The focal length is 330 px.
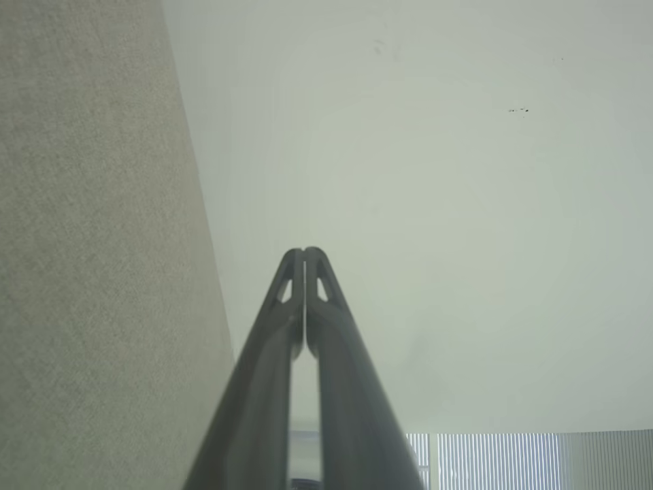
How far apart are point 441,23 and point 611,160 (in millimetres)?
422

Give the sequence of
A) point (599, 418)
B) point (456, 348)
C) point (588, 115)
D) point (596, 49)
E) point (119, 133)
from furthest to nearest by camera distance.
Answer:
point (599, 418) → point (456, 348) → point (588, 115) → point (596, 49) → point (119, 133)

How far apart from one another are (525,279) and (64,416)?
858 mm

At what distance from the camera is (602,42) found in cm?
50.3

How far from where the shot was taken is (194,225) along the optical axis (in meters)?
0.363

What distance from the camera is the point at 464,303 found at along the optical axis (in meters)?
0.832

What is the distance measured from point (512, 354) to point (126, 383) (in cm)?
94.5

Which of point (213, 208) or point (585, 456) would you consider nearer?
point (213, 208)

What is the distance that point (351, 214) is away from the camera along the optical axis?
684mm

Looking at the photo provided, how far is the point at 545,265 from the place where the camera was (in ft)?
2.487

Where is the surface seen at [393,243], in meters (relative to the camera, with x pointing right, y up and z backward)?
(0.144, 0.003, -0.730)

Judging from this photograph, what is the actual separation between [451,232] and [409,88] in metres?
0.314

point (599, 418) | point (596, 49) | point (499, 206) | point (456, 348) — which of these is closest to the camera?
point (596, 49)

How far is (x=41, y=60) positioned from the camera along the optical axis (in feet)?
0.497

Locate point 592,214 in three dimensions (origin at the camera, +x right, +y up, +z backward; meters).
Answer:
(0.544, 0.062, -0.680)

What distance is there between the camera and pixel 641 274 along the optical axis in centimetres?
76.0

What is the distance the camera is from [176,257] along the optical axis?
31.5cm

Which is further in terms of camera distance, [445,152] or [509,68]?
[445,152]

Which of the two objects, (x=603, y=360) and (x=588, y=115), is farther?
(x=603, y=360)

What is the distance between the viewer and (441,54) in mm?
515

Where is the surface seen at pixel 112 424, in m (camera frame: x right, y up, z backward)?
(-0.146, -0.122, -0.219)

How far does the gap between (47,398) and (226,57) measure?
1.666 feet

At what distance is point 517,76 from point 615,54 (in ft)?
0.508
